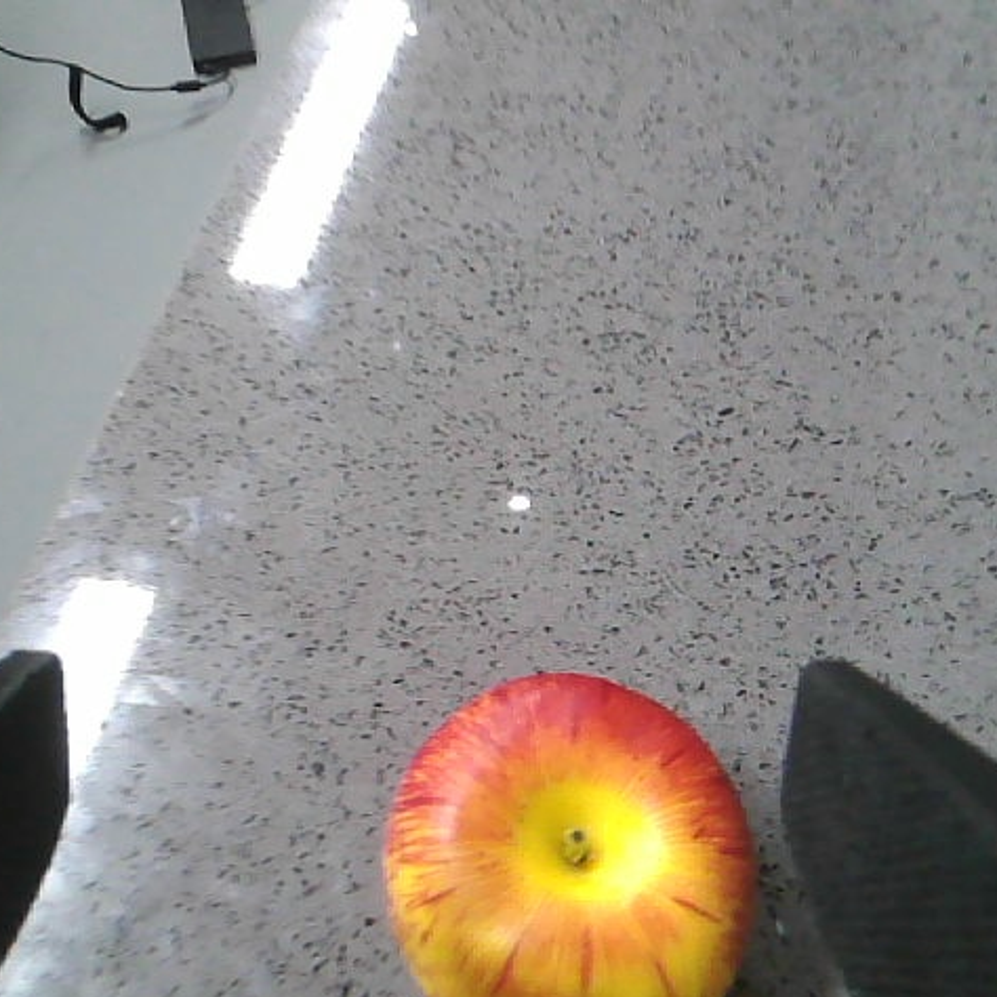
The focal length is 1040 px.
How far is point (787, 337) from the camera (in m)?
0.33
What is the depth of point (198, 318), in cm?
34.4
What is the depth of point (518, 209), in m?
0.36
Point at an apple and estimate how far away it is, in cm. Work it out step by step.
Location: (573, 871)
Endpoints: (385, 841), (751, 841)
Apparent span = 751 - 385 = 366 px
Actual span: about 7.1 cm
Distance = focal length * actual span / apparent span = 1040 * 7.1 / 366 = 20.2 cm
